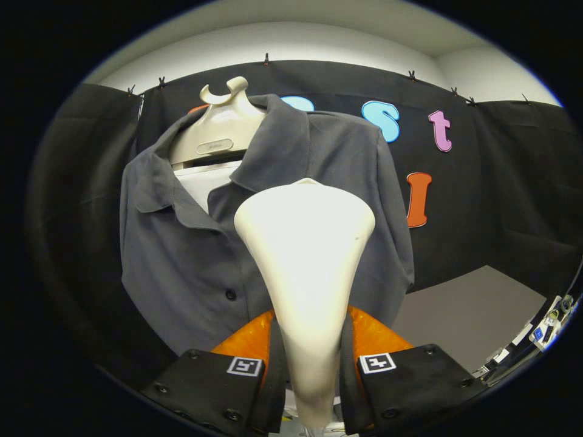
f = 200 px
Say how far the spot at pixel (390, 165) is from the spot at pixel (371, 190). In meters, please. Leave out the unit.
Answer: 0.044
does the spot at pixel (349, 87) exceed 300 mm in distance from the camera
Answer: Yep.
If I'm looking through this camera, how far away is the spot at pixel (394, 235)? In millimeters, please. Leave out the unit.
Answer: 199
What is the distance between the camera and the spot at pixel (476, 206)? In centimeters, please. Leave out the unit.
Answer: 93.9
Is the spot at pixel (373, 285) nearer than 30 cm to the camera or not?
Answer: Yep.
